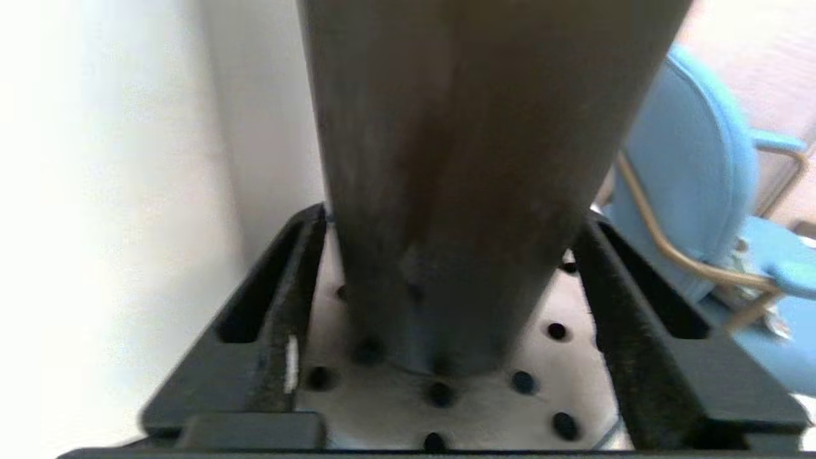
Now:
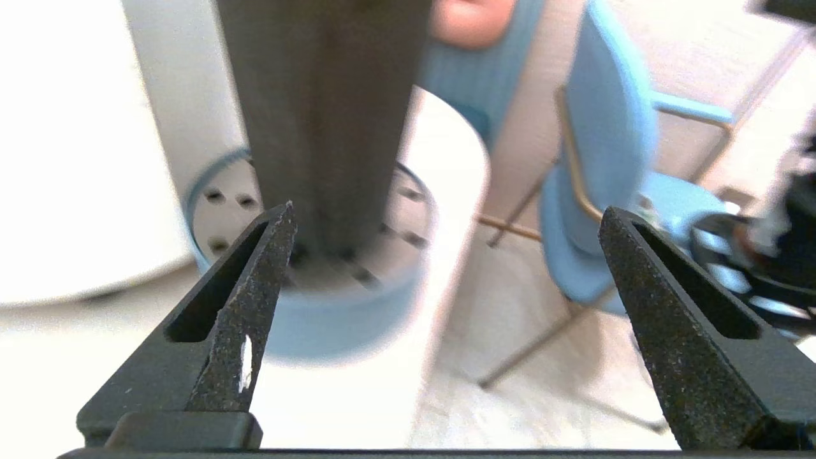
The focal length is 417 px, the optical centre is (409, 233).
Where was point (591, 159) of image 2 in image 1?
[668, 198]
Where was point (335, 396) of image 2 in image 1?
out of view
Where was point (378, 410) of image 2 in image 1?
out of view
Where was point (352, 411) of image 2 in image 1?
out of view
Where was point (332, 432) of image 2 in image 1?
out of view
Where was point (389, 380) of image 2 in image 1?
out of view
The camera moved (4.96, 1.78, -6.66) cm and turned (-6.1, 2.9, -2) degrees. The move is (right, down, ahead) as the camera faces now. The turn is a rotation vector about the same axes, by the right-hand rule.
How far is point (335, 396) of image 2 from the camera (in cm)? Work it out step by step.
Same point in image 1: out of view, so can't triangulate
Depth ≈ 21.2 cm
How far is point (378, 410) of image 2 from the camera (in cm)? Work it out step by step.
Same point in image 1: out of view, so can't triangulate
Depth ≈ 21.1 cm
